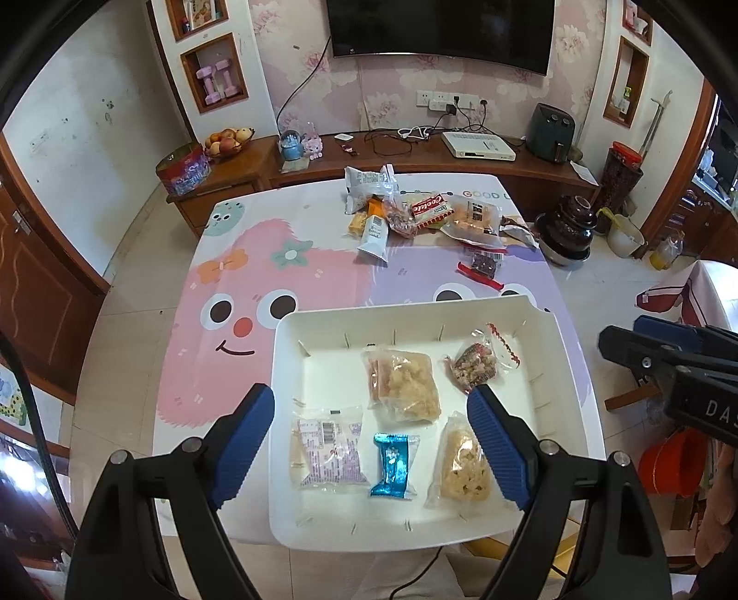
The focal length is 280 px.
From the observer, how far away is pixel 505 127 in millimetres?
1245

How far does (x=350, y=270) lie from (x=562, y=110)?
1766mm

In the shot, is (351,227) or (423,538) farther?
(351,227)

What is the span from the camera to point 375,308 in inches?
12.19

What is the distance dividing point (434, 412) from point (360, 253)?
0.913 feet

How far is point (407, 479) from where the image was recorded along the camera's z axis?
270 mm

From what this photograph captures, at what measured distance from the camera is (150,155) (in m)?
1.71

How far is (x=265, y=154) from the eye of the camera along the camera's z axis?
1.07m

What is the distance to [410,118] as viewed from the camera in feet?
4.15

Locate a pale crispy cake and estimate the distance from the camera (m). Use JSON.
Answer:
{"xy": [406, 386], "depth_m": 0.309}

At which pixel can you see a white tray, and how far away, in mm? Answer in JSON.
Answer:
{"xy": [415, 319], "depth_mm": 328}

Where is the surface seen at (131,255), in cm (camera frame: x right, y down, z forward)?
(-181.4, -44.3, 158.3)

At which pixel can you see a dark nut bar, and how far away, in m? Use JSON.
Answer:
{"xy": [475, 365], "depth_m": 0.317}

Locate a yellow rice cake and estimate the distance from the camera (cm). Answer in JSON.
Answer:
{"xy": [461, 466], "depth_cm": 26.1}

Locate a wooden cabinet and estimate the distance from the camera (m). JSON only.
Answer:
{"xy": [415, 157], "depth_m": 1.151}

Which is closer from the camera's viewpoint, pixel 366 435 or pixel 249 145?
pixel 366 435

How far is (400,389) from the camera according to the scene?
0.31m

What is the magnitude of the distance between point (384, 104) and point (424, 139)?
0.29 m

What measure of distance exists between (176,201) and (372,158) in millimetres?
936

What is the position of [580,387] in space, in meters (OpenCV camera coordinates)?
(0.305, 0.107, 0.313)

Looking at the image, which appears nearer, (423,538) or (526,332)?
(423,538)

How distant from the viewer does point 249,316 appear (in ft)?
1.36

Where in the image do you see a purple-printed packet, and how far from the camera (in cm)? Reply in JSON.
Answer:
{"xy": [325, 455], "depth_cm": 26.7}
